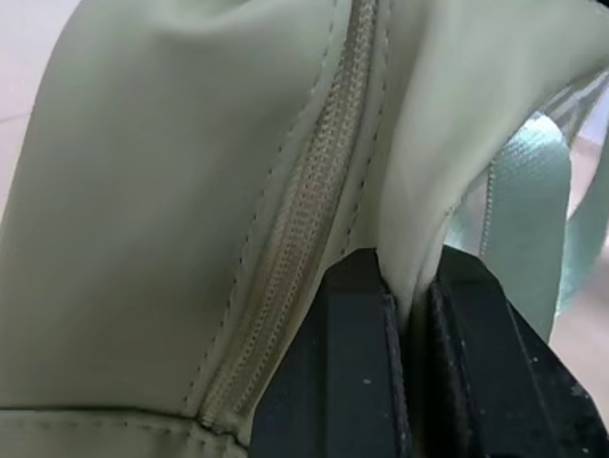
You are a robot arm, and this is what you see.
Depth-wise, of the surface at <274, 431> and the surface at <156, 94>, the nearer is the surface at <274, 431>.
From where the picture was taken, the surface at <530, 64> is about 4 inches away.
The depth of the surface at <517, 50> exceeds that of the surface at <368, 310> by 1 inch.
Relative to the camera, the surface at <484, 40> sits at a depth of 4 inches.
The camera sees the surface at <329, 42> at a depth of 4 inches.
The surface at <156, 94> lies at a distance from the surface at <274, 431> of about 2 inches.
